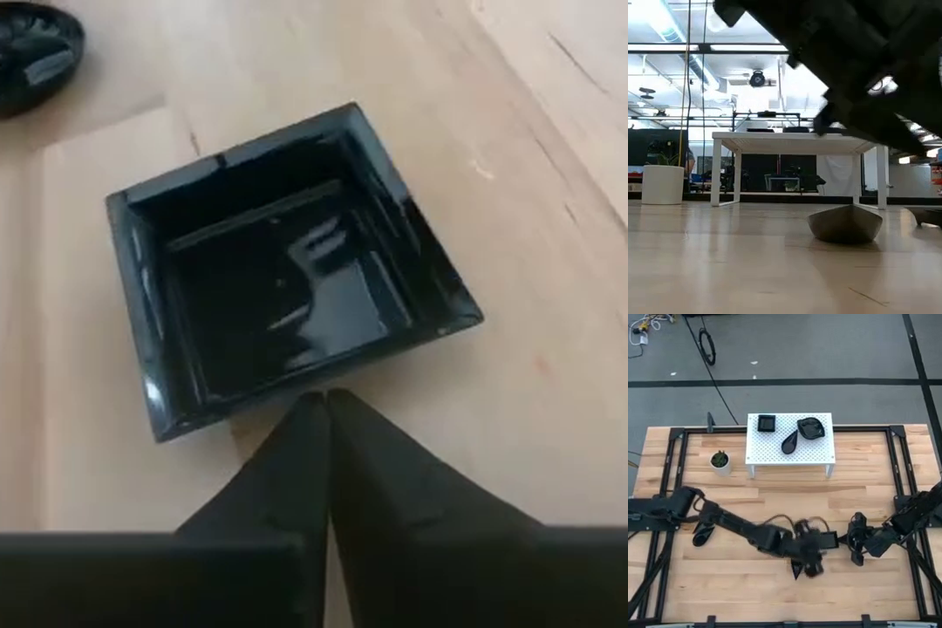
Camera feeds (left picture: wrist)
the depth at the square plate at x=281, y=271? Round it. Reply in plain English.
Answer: The depth is 13 cm.
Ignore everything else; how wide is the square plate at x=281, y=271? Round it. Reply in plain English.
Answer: 6 cm
